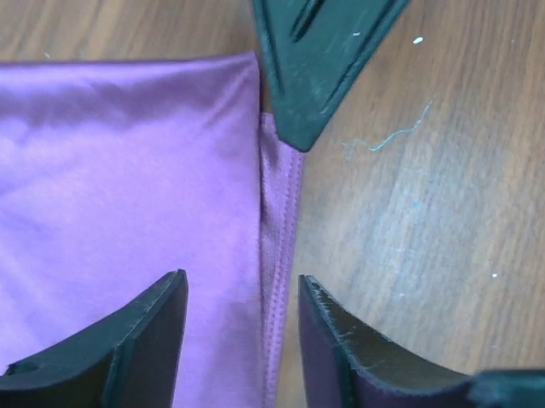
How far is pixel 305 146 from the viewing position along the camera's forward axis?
0.479ft

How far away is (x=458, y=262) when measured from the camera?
21.9 cm

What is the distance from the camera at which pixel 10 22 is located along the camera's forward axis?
9.70 inches

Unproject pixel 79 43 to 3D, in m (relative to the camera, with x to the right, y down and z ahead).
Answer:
(-0.110, -0.091, 0.243)

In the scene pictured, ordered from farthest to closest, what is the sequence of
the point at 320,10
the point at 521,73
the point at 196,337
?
the point at 521,73 → the point at 196,337 → the point at 320,10

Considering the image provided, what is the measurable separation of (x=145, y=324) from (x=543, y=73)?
244mm

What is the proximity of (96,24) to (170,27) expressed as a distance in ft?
0.139

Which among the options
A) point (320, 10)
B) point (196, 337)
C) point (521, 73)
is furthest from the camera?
point (521, 73)

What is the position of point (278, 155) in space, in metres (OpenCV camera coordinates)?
(0.003, -0.025, 0.226)

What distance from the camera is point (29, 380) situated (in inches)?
2.38

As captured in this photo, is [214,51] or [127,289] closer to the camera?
[127,289]

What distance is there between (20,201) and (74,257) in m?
0.044

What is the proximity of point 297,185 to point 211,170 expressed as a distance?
0.045 m

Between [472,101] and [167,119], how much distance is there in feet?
0.535

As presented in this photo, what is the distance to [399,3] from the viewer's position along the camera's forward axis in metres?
0.125

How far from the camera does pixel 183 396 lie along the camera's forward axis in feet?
0.678

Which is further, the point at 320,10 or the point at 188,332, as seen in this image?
the point at 188,332

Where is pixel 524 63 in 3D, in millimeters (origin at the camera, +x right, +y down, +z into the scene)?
(137, -76, 236)

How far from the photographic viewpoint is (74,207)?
0.226 metres

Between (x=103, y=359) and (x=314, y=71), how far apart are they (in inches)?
4.07

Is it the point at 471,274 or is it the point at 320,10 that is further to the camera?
the point at 471,274

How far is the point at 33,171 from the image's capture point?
0.755ft

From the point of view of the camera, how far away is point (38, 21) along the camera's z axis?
24.6 cm
